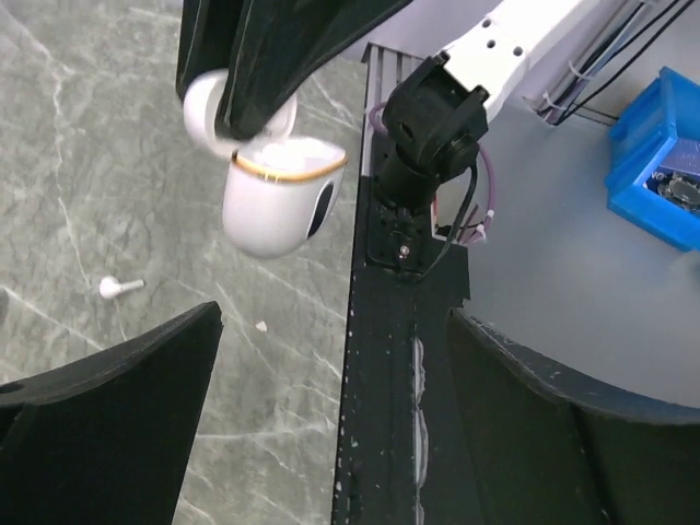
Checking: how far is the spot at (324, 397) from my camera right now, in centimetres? 34.2 centimetres
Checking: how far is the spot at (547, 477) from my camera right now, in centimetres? 7.2 centimetres
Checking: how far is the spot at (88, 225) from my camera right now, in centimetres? 36.1 centimetres
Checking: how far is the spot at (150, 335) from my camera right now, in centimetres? 11.0 centimetres
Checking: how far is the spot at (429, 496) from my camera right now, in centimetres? 32.1 centimetres
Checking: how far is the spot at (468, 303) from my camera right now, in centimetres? 42.9 centimetres
